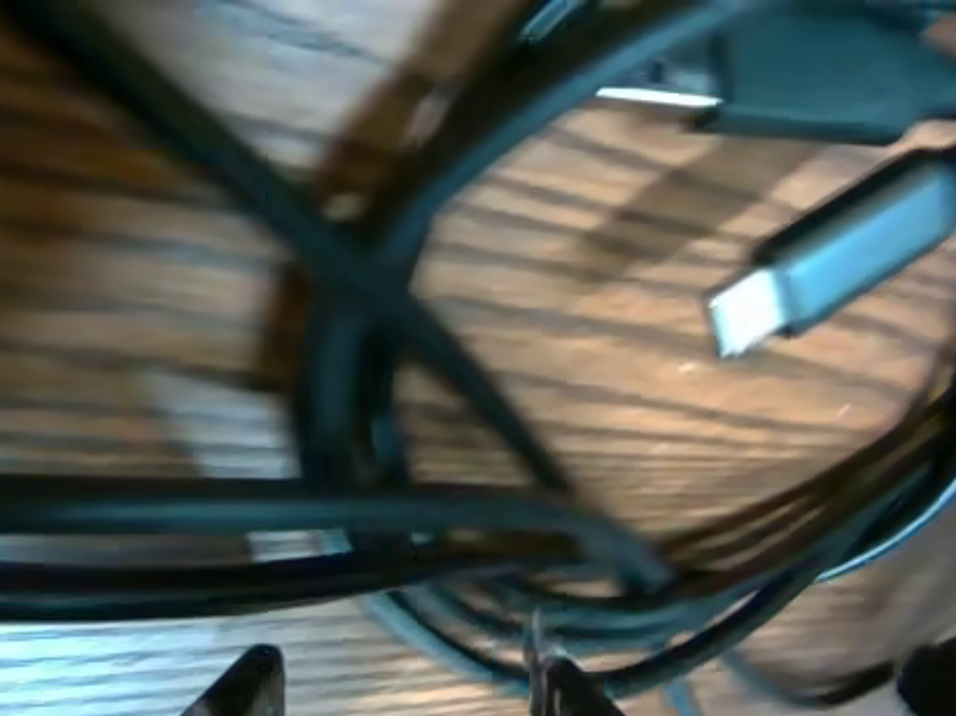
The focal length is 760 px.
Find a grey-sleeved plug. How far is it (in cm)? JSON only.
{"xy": [880, 225], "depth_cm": 9.8}
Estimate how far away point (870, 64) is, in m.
0.089
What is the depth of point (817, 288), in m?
0.102
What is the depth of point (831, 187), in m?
0.105
